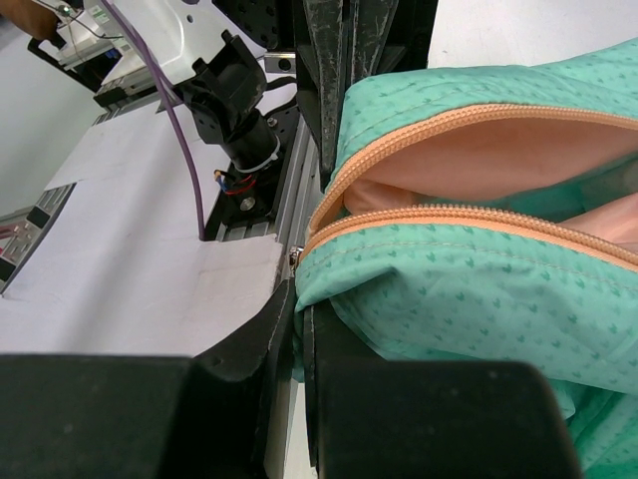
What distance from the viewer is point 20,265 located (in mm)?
639

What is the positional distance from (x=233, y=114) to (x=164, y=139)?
348mm

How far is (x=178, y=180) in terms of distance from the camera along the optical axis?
58.0 cm

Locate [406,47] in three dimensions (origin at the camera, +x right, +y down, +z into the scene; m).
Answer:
(0.039, -0.089, 0.174)

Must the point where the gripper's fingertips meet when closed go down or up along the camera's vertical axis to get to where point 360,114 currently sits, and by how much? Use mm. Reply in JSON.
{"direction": "up", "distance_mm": 61}

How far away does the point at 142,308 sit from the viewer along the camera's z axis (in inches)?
17.32

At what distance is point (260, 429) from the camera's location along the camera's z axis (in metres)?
0.057

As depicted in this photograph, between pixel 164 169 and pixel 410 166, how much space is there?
56.8 centimetres

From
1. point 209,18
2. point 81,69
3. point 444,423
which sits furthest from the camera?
point 81,69

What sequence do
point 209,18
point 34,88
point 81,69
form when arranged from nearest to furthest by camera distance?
point 209,18 → point 81,69 → point 34,88

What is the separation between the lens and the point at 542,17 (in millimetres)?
445

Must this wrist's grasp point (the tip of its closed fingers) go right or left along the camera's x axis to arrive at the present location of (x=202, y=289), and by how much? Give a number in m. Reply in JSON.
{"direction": "left", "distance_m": 0.117}

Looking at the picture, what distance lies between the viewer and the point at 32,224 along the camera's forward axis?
0.689 m

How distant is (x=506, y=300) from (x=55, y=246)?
704 mm

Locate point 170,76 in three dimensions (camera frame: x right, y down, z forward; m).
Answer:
(-0.141, -0.161, 0.369)

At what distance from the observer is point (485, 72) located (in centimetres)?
13.8

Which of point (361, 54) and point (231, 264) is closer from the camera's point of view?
point (361, 54)

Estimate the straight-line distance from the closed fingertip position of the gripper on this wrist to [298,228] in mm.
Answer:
271

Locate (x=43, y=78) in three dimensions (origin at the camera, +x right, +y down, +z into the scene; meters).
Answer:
(-1.174, -0.711, 1.642)

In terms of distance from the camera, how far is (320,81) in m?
0.140

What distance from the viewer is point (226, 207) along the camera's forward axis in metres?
0.475

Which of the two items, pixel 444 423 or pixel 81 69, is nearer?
pixel 444 423

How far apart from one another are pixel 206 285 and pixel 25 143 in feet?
5.793

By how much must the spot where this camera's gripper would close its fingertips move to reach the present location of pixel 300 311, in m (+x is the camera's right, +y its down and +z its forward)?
(0.001, 0.002, -0.039)

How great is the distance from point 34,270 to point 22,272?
0.033 meters

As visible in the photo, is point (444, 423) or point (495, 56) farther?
point (495, 56)
